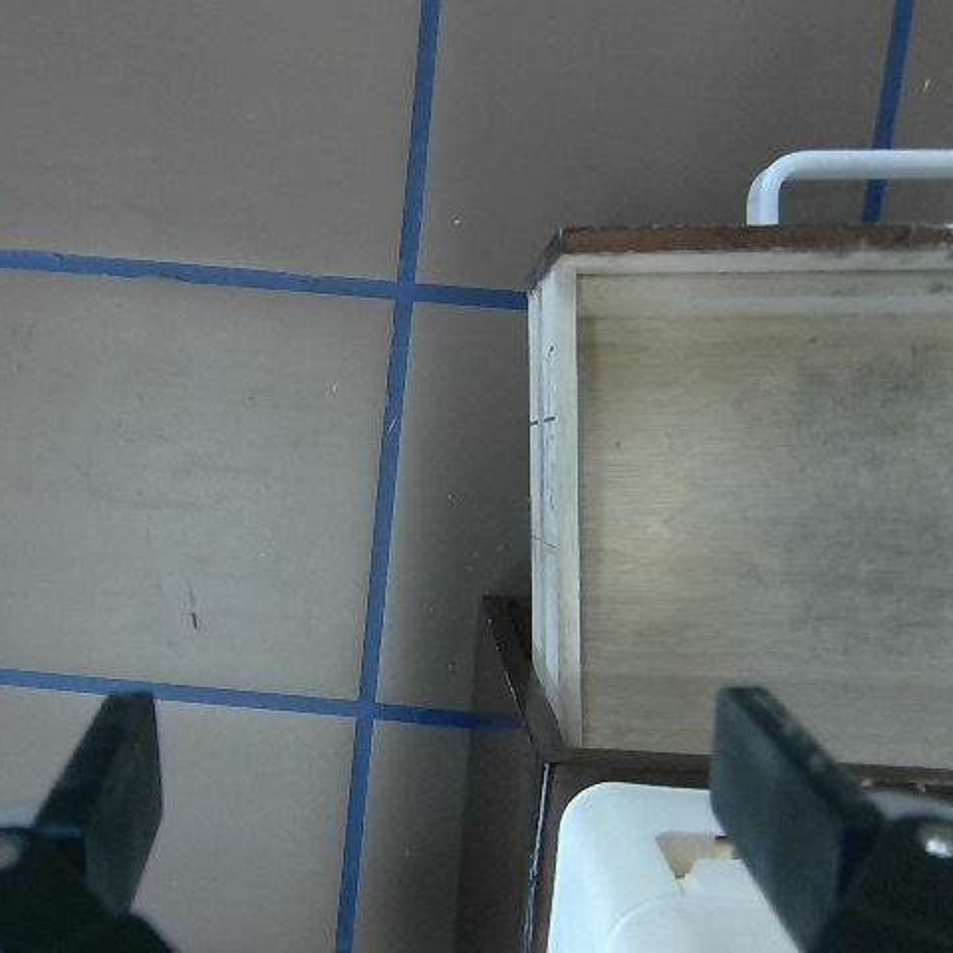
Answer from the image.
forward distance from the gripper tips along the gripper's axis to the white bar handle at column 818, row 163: 22.3 cm
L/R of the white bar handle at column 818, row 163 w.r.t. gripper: Right
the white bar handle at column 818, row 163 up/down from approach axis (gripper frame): Up 11.4 cm
